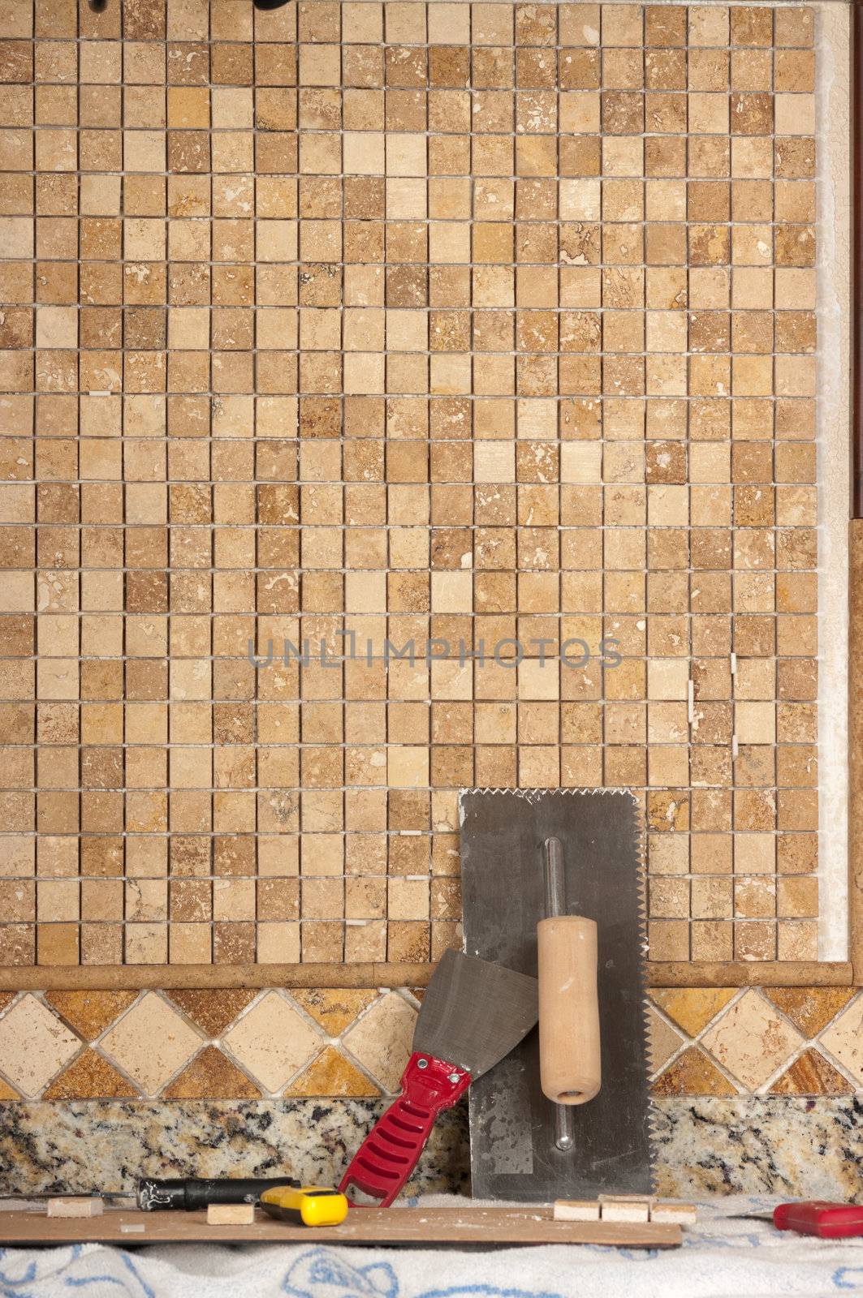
Tell me how far it is between the trowel wooden handle at (568, 1009) and point (396, 514). 0.36 meters
Checking: how far is the trowel wooden handle at (568, 1009) from my camera right now? 0.89 meters
camera to point (660, 217) distance pls 1.00 meters
